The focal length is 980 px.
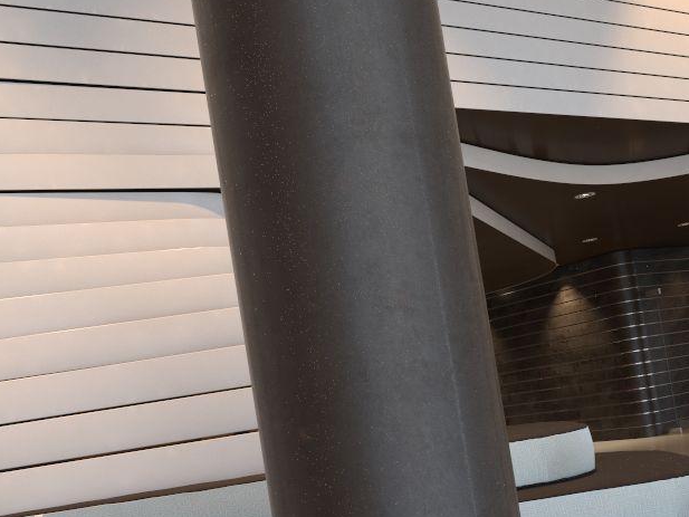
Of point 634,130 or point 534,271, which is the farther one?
point 534,271

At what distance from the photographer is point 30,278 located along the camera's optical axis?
4445mm

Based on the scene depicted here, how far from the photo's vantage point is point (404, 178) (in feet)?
4.54

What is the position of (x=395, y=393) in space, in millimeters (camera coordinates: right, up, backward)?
(69, -183, -1322)

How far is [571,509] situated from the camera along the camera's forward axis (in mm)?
3064

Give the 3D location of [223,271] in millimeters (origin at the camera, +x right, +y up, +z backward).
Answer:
(-579, -69, -4809)

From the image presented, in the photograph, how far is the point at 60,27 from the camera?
16.5 ft

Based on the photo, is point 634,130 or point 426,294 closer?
point 426,294

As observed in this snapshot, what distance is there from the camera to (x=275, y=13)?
1409 mm

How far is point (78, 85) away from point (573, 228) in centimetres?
729

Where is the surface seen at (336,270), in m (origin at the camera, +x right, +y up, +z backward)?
(-0.01, -0.02, -1.35)

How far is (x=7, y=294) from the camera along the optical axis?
14.4 feet

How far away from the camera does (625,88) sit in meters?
7.40

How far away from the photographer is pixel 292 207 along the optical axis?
4.52 feet

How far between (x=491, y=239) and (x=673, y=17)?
281 cm

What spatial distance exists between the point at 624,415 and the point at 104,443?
1127 cm

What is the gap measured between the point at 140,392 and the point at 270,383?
274 centimetres

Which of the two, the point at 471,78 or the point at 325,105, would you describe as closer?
the point at 325,105

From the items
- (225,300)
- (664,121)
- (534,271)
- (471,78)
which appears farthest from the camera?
(534,271)

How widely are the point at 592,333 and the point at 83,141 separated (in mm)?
10734

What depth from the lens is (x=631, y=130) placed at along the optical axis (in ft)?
25.4

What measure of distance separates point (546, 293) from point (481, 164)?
8.00 m

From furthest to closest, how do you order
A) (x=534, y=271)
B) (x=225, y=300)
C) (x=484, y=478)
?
(x=534, y=271) > (x=225, y=300) > (x=484, y=478)
